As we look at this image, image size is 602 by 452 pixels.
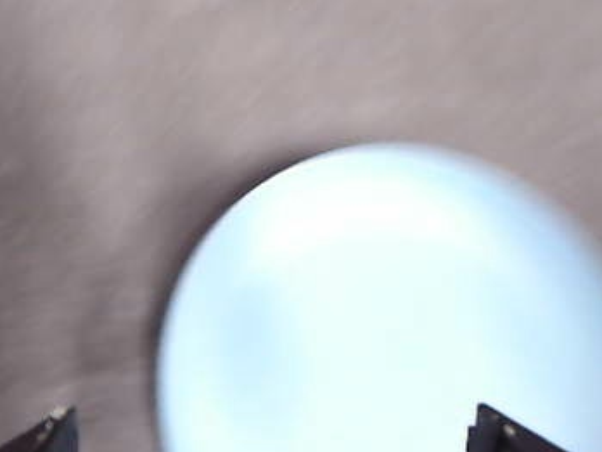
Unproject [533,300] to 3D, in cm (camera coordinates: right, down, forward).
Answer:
(9.9, 3.2, 33.7)

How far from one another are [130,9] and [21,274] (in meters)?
0.13

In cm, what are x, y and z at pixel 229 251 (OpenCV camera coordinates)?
(-2.7, 1.0, 29.8)

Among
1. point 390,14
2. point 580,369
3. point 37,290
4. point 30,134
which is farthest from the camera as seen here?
point 390,14

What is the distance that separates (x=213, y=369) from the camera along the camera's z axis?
28.6cm

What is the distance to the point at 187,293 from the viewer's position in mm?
278

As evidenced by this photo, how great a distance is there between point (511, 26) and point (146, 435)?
10.43 inches

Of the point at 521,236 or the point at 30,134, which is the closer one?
the point at 30,134

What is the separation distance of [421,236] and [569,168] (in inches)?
3.63

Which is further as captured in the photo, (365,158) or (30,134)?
(365,158)

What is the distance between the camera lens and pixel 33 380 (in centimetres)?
27.0

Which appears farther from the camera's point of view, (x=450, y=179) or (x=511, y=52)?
(x=511, y=52)

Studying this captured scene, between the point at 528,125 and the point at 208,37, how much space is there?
0.15 meters

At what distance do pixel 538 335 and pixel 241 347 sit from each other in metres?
0.13

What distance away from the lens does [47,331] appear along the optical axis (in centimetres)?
27.8

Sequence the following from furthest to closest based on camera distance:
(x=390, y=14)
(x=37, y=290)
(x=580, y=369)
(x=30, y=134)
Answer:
(x=390, y=14)
(x=580, y=369)
(x=30, y=134)
(x=37, y=290)

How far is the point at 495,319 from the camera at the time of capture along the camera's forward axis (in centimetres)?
33.0

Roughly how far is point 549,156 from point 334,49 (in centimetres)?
11.2

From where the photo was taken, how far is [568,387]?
326mm

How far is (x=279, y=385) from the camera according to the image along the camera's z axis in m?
0.29

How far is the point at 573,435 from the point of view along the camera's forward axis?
0.32m

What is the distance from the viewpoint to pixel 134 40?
13.09 inches

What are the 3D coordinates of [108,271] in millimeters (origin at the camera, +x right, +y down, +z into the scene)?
(-73, 17, 293)
